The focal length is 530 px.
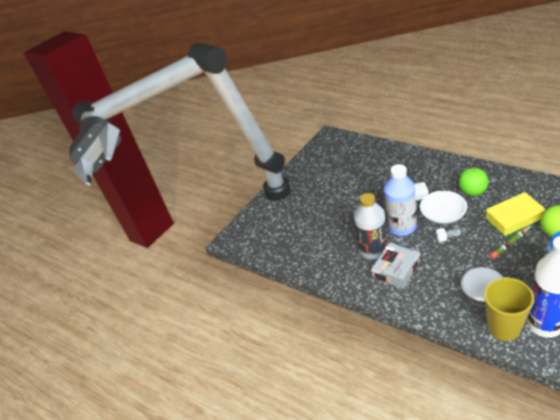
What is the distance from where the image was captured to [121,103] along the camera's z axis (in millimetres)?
1150

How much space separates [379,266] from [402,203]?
5.82 inches

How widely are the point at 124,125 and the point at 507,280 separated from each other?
154.8cm

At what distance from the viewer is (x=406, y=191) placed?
109.6 centimetres

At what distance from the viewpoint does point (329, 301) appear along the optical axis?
3.616 feet

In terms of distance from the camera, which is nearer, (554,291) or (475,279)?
(554,291)

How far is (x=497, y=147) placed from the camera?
231.8 centimetres

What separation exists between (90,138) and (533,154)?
74.72 inches

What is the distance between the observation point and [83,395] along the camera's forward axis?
5.876ft

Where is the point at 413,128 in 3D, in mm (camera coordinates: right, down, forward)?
(664, -405, 2559)

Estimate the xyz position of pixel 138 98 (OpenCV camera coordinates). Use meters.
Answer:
(-0.289, -0.230, 1.137)

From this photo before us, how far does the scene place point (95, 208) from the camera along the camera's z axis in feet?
8.430

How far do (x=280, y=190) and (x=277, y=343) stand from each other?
671 mm

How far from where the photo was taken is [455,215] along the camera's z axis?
117.5cm

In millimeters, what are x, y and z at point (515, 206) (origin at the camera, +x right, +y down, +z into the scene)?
(521, -8, 1118)

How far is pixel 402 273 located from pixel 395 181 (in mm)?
196

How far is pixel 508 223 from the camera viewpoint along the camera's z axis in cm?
108.5

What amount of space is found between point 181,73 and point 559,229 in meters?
0.829

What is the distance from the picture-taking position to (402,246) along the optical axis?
1.145 meters
